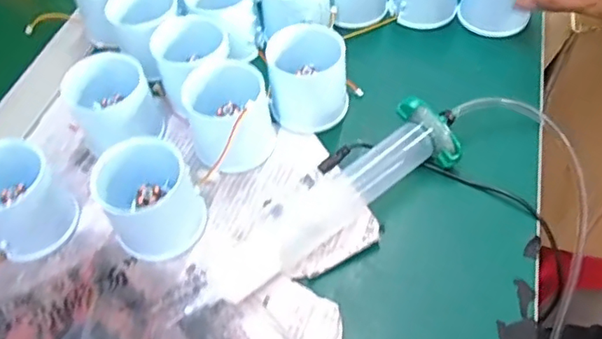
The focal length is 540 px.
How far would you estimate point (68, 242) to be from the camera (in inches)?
13.16

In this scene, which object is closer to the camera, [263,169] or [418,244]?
[418,244]

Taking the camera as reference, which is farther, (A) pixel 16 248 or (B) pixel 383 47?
(B) pixel 383 47

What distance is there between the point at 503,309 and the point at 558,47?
0.229m

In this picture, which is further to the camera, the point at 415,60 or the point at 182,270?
the point at 415,60

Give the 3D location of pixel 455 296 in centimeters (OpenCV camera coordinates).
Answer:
(8.5, 7.0, 30.0)

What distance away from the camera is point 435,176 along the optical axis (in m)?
0.347

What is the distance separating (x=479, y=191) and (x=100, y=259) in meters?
0.233

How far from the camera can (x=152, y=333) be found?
293 mm

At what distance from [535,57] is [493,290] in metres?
0.195

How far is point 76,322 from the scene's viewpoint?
0.296m

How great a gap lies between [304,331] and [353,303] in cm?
3.1

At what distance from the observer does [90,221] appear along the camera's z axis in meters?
0.340

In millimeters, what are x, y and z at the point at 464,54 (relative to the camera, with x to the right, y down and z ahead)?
(125, -88, 417)

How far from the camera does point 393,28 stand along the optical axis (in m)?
0.439

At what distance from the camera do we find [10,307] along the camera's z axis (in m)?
0.304

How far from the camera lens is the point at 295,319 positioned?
29.5 centimetres

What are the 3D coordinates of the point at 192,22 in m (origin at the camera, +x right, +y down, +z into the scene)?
(-0.075, -0.102, 0.375)

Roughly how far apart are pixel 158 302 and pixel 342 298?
103mm

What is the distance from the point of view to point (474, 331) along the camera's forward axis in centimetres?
28.7

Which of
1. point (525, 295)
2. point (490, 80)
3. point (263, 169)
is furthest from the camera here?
point (490, 80)

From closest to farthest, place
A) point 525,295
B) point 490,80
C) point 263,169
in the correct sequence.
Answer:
point 525,295, point 263,169, point 490,80

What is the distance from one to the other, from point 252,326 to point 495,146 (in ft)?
0.614
